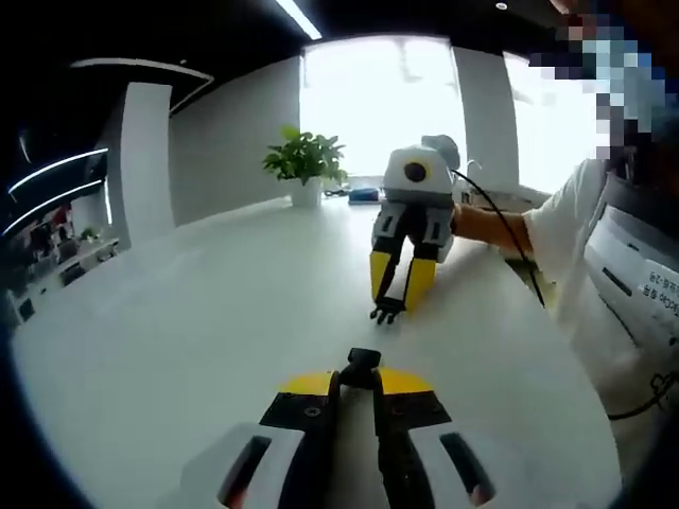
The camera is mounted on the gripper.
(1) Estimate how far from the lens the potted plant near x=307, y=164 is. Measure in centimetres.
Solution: Around 87.5 centimetres
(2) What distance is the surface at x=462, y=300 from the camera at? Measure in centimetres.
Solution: Around 21.5 centimetres
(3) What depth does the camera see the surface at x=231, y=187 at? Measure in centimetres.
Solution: Around 263.8 centimetres
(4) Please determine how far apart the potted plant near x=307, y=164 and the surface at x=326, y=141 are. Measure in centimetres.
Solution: Around 14.5 centimetres
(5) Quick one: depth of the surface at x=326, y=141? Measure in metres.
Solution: Around 0.886 metres
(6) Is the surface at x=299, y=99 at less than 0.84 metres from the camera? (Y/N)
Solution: N
